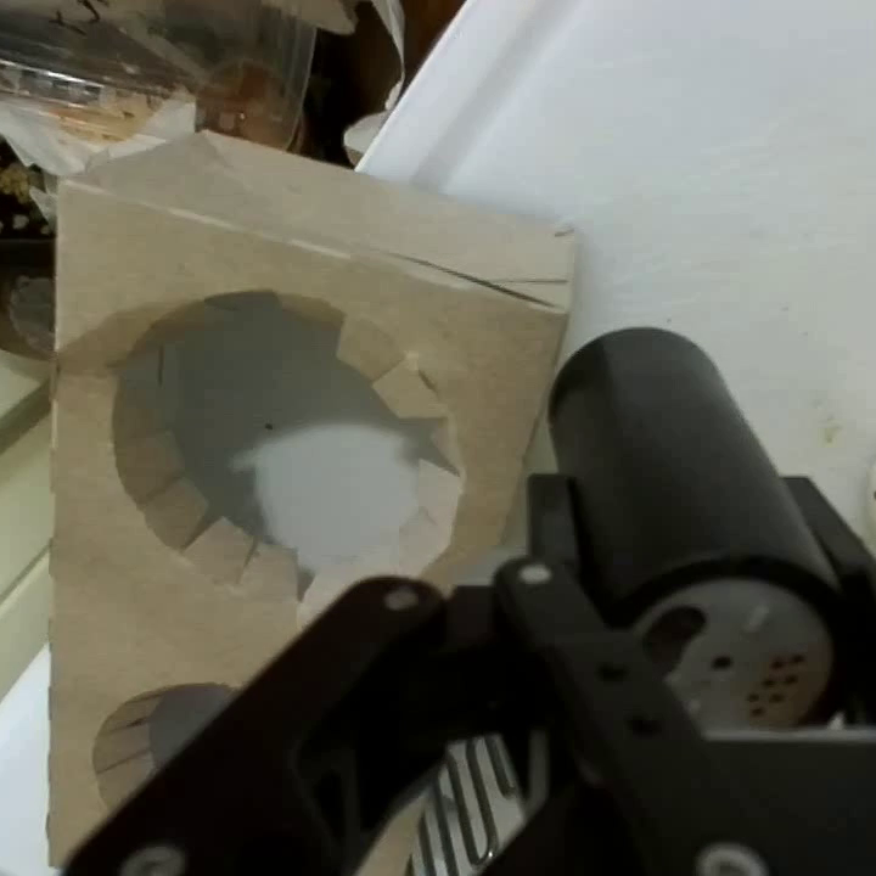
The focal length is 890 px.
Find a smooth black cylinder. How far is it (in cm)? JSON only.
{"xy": [688, 512], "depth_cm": 13.5}
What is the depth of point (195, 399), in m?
0.278
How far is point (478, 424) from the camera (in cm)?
19.9
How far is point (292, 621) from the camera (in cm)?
22.9
